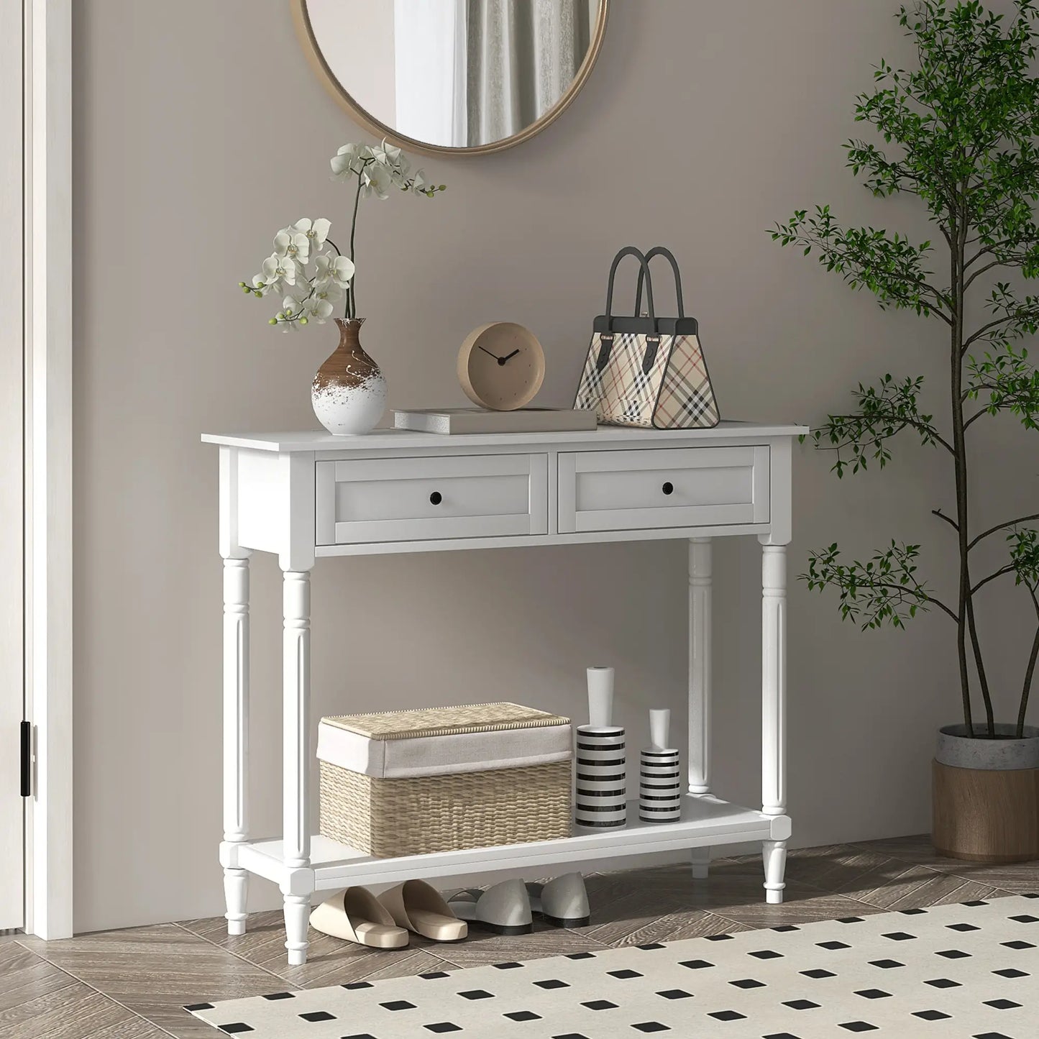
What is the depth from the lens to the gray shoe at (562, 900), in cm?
530.2
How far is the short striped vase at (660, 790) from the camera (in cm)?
545.2
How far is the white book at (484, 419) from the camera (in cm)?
514.2
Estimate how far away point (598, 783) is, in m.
5.370
